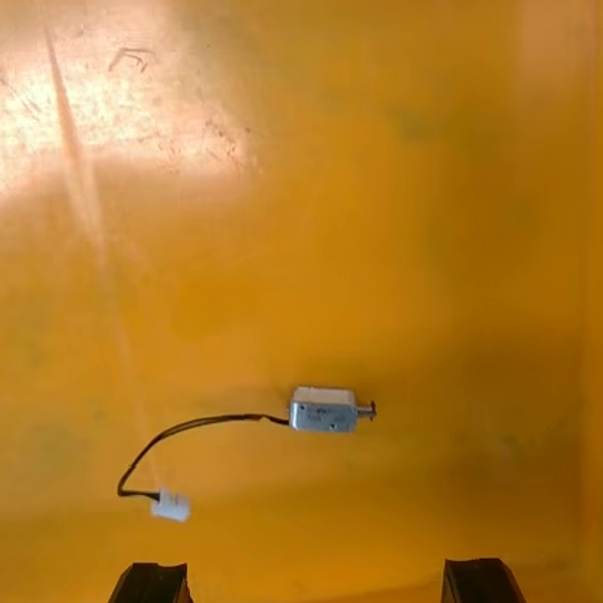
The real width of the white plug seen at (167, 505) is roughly 0.013 metres.
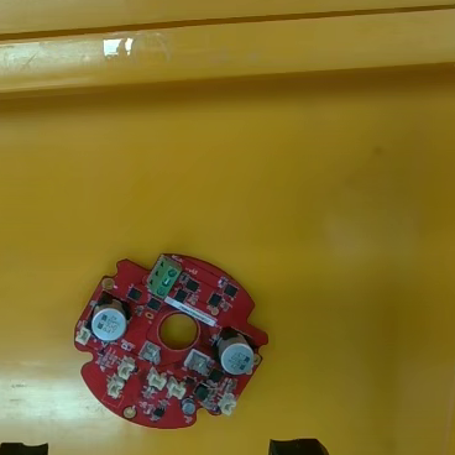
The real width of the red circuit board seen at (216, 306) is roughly 0.090 metres.
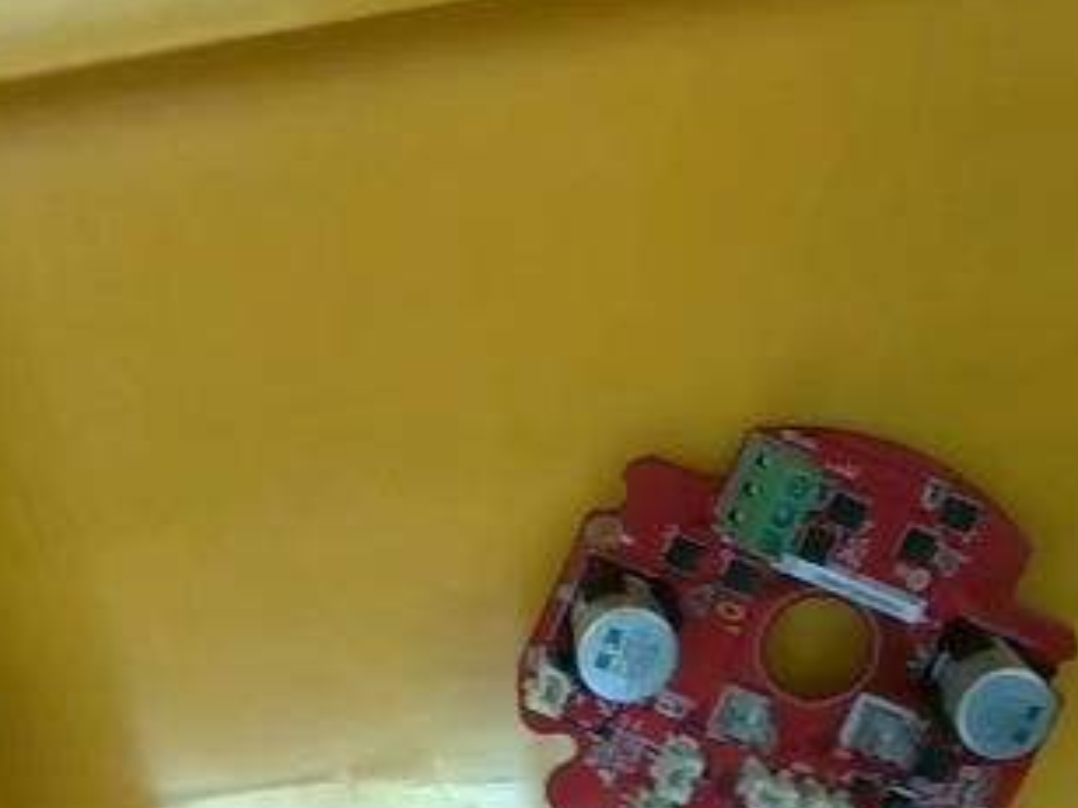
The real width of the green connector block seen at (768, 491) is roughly 0.013 metres.
